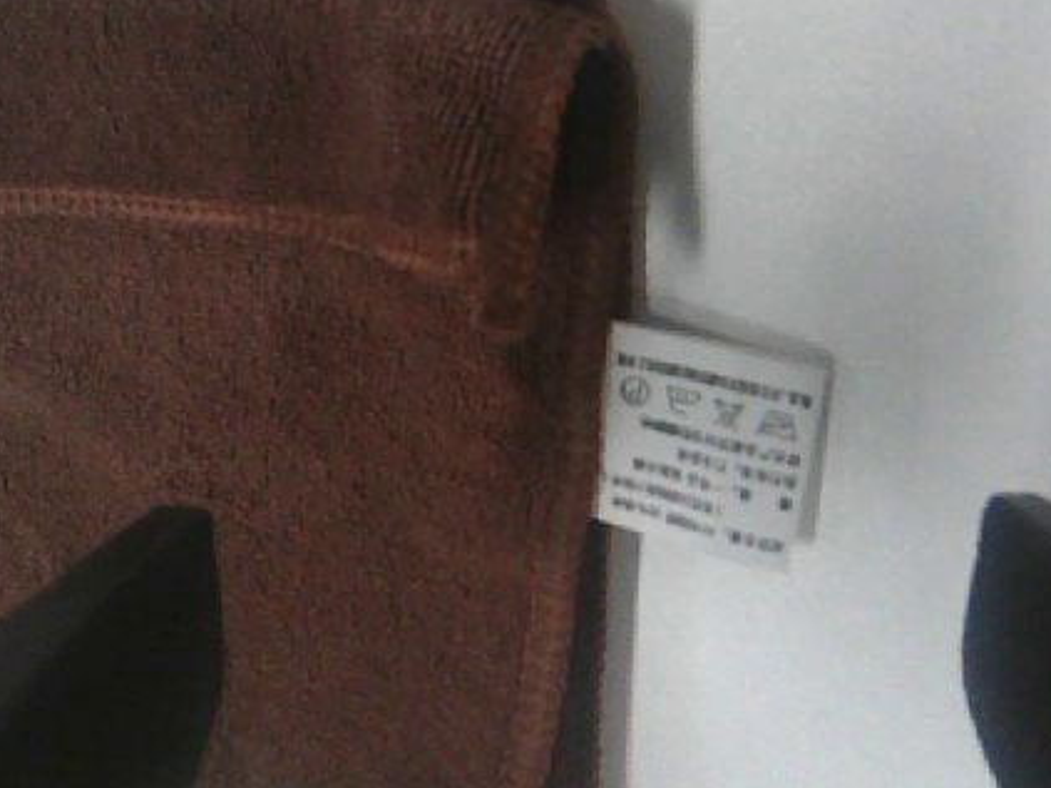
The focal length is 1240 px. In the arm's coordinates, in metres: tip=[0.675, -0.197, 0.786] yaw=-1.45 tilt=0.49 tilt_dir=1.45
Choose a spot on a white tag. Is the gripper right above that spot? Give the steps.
White tag: pixel (711, 438)
Where the gripper would land: (675, 503)
Offset right in the image ~ 0.003 m
Offset up in the image ~ 0.008 m
Image right, in the arm's axes = (cos(yaw), sin(yaw)) = (cos(-1.45), sin(-1.45)) = (0.121, -0.993)
Image up, in the arm's axes = (-sin(yaw), cos(yaw)) = (0.993, 0.121)
Move = offset right * image right + offset up * image up = 0.003 * (0.121, -0.993) + 0.008 * (0.993, 0.121) = (0.008, -0.002) m
Goal = tip + move = (0.675, -0.197) + (0.008, -0.002) = (0.683, -0.199) m
Distance to move = sqrt(0.008**2 + (-0.002)**2) = 0.008 m
Lined up (within 0.02 m)? 0.008 < 0.02, so yes
